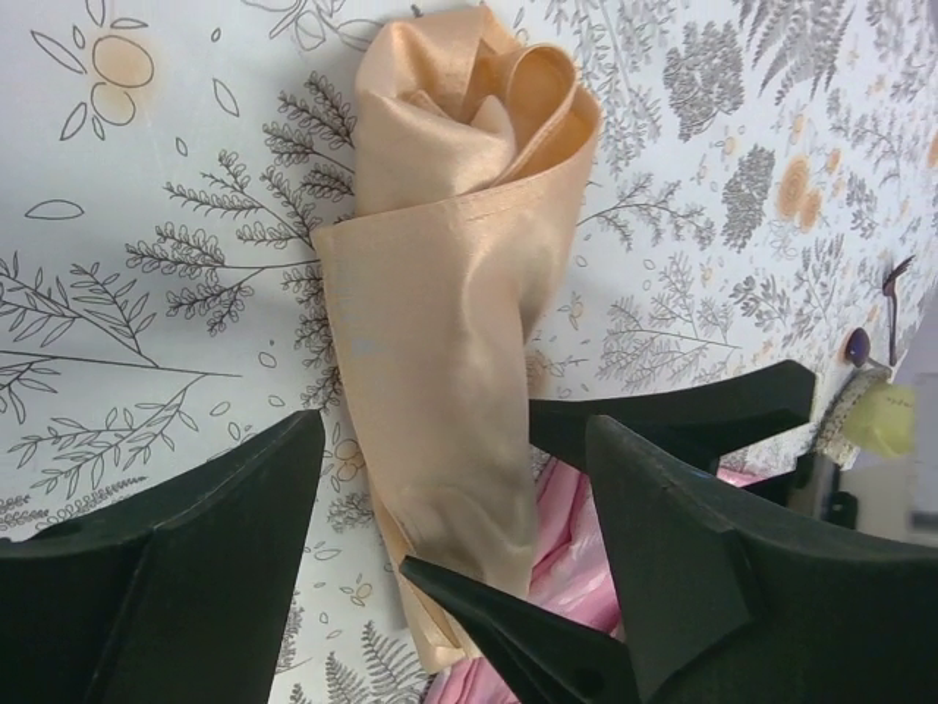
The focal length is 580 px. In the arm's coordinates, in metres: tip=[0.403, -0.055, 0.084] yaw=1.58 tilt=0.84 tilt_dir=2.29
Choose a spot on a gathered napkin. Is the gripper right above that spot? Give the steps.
Gathered napkin: at (477, 131)
Where the gripper would land: (352, 369)
Error right in the picture ≈ 0.031 m
Error up in the picture ≈ 0.072 m
Picture right, in the arm's axes = (cos(yaw), sin(yaw)) = (cos(1.58), sin(1.58)) = (-0.009, 1.000)
Picture up, in the arm's axes = (-sin(yaw), cos(yaw)) = (-1.000, -0.009)
Move = error right × picture right + error up × picture up = 0.031 × (-0.009, 1.000) + 0.072 × (-1.000, -0.009) = (-0.072, 0.030) m
New position = tip + move = (0.403, -0.055) + (-0.072, 0.030) = (0.331, -0.025) m
Distance to move = √((-0.072)² + 0.030²) = 0.078 m
Lined up (within 0.02 m)? 0.078 ≥ 0.02, so no
